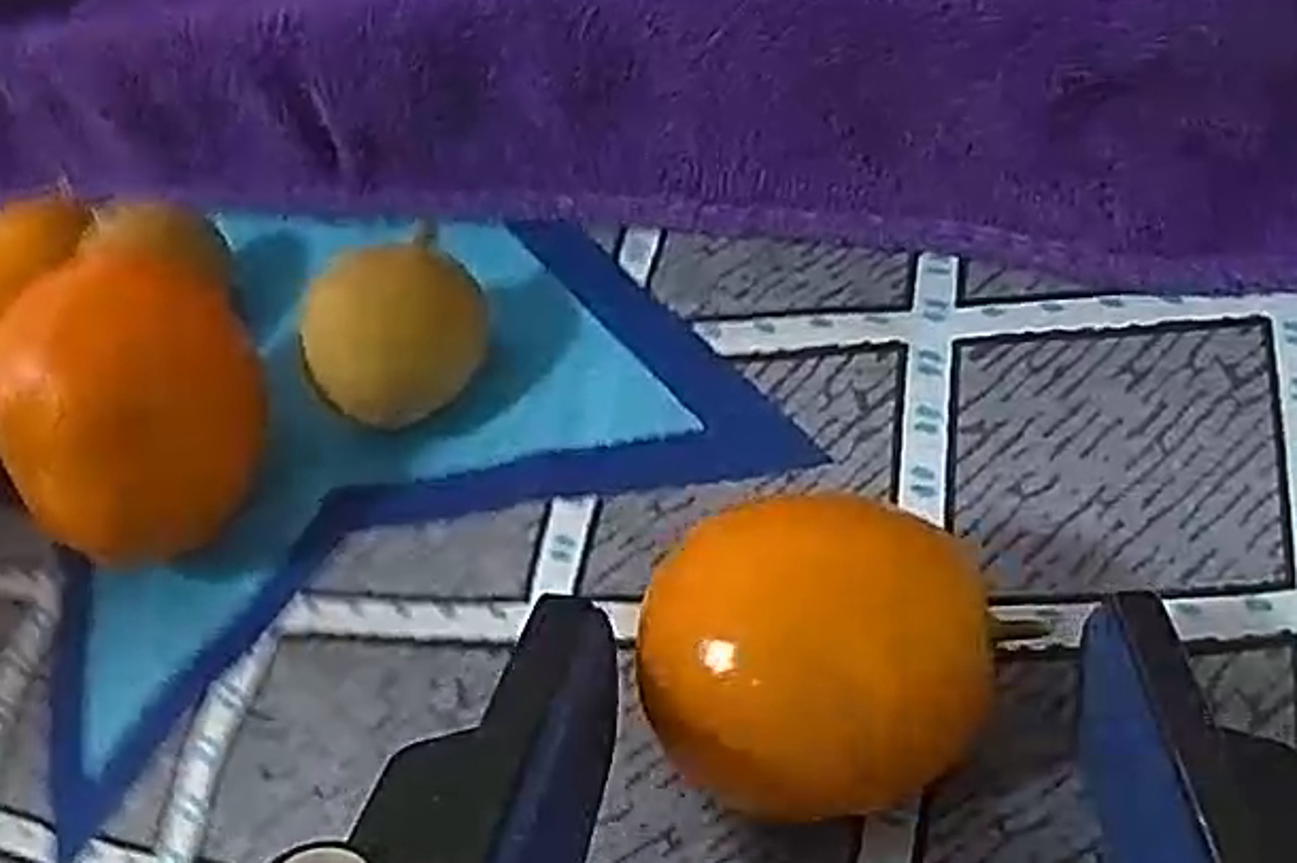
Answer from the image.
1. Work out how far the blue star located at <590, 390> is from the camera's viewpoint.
Roughly 16.6 centimetres
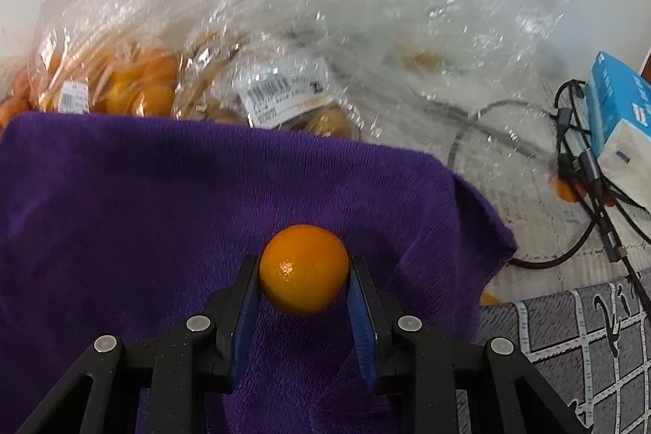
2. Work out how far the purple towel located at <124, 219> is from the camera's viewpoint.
Roughly 15.9 centimetres
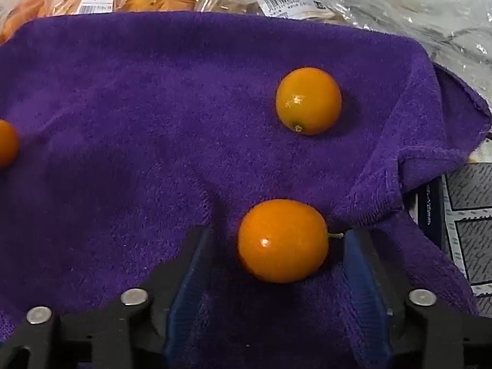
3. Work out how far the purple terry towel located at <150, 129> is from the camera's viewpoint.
Roughly 17.5 centimetres
